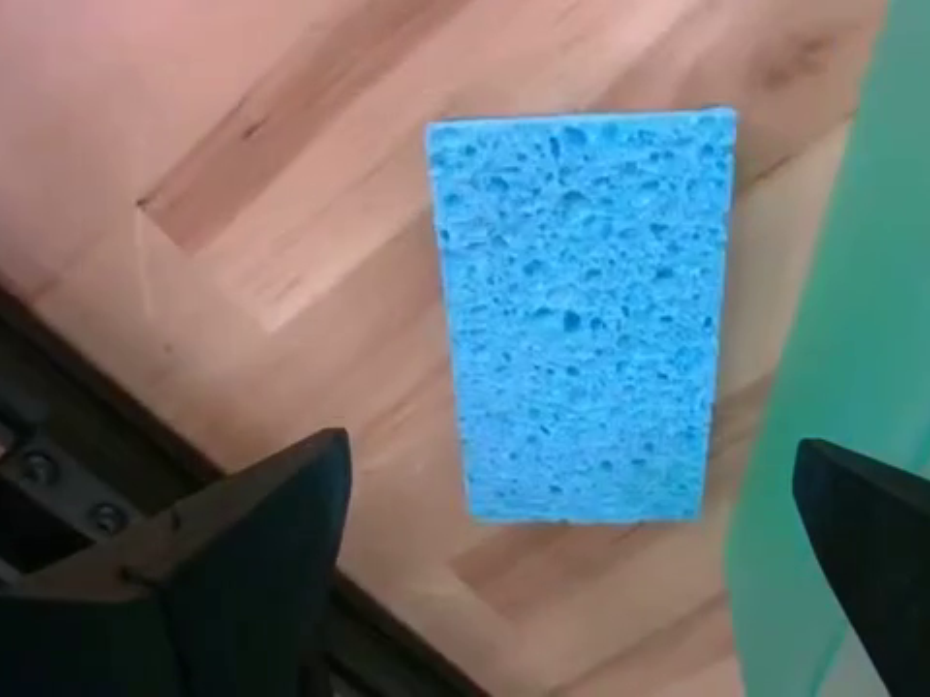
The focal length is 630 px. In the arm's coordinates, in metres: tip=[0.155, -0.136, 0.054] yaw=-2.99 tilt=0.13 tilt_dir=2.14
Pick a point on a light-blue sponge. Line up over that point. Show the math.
Light-blue sponge: pixel (584, 310)
Where the gripper would land: (555, 357)
Gap right in the image ~ 0.006 m
Gap up in the image ~ 0.012 m
Image right, in the arm's axes = (cos(yaw), sin(yaw)) = (cos(-2.99), sin(-2.99)) = (-0.989, -0.151)
Image up, in the arm's axes = (-sin(yaw), cos(yaw)) = (0.151, -0.989)
Move = gap right * image right + gap up * image up = 0.006 * (-0.989, -0.151) + 0.012 * (0.151, -0.989) = (-0.004, -0.013) m
Goal = tip + move = (0.155, -0.136) + (-0.004, -0.013) = (0.151, -0.149) m
Distance to move = sqrt((-0.004)**2 + (-0.013)**2) = 0.014 m
Lined up before the move (within 0.02 m)? 0.014 < 0.02, so yes
